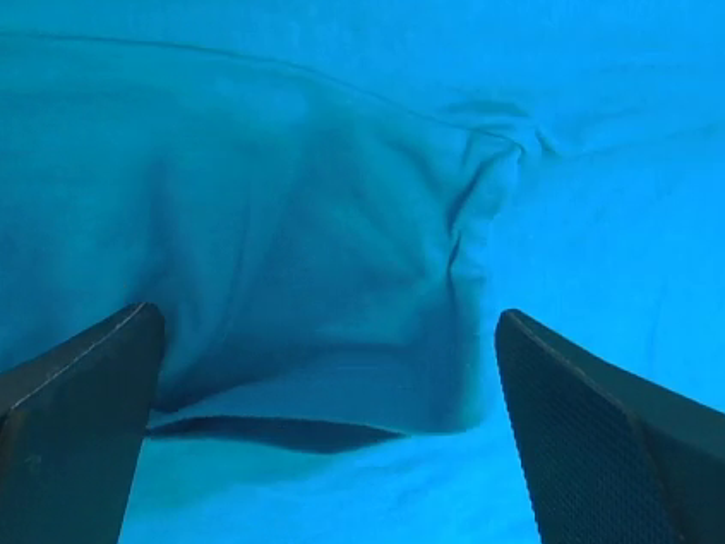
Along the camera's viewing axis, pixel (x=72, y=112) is 0.13 metres out.
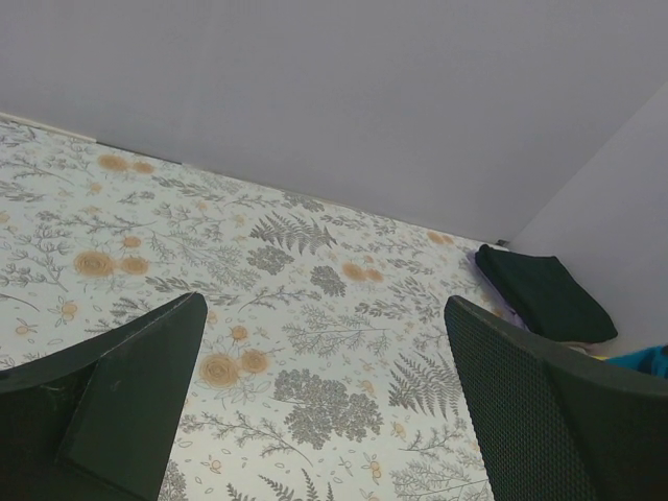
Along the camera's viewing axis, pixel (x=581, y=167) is 0.91 metres out.
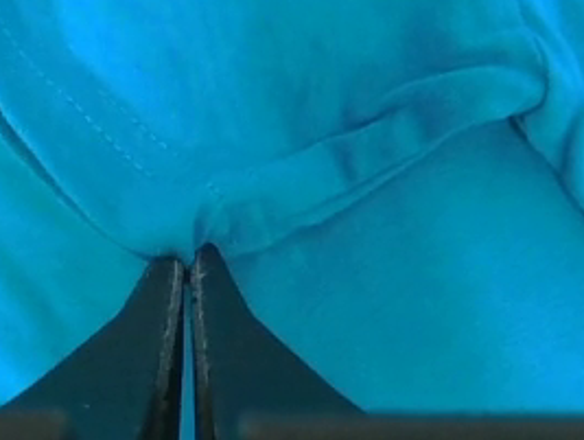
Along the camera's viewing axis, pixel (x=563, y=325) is 0.15 metres out.
